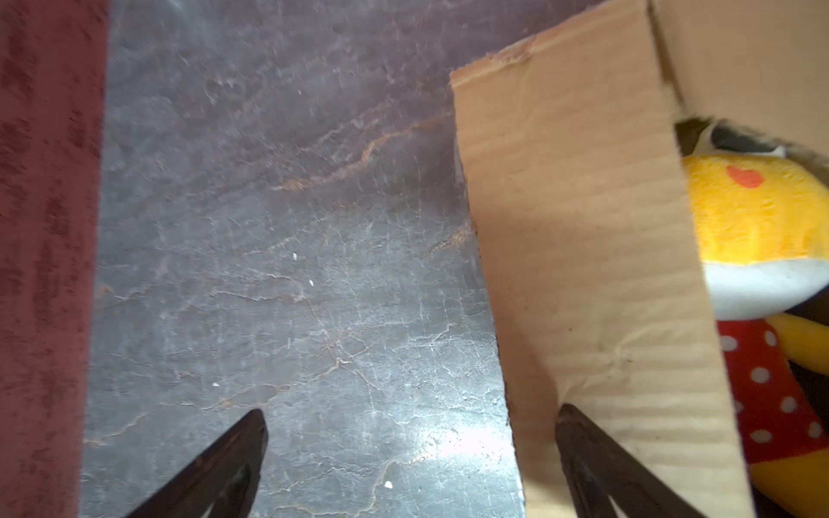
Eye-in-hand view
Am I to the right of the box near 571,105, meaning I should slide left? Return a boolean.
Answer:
false
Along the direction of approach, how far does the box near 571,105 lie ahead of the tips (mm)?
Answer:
46
